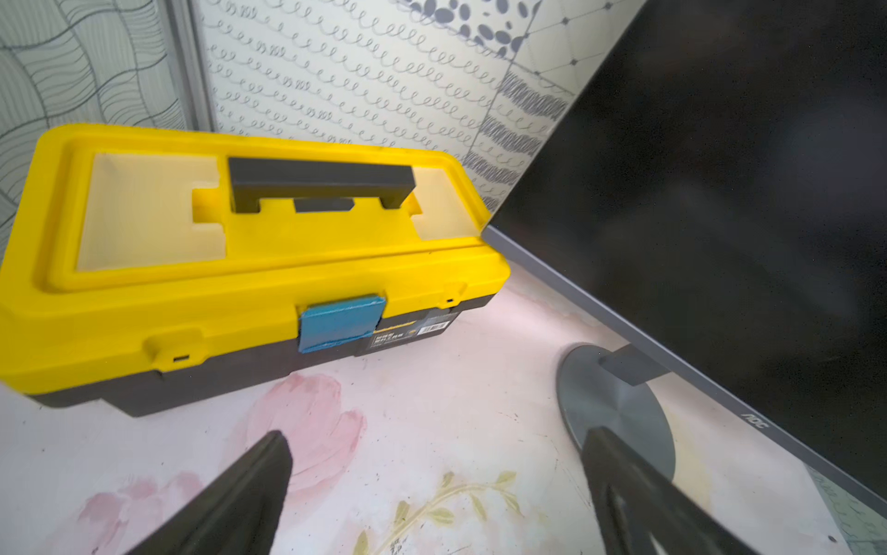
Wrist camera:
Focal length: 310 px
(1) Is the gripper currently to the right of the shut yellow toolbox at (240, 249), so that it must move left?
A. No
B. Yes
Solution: B
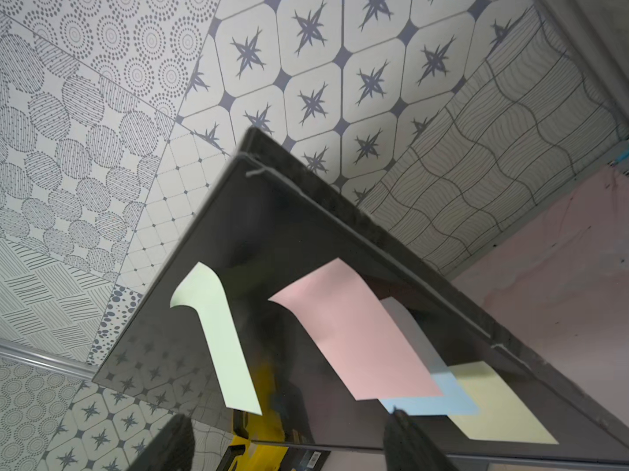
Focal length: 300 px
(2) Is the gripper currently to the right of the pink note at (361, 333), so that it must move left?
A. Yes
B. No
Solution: B
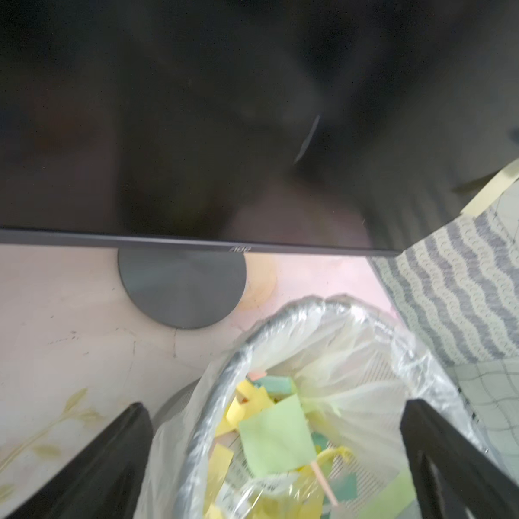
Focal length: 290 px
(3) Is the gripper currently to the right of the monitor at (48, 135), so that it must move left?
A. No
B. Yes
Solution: B
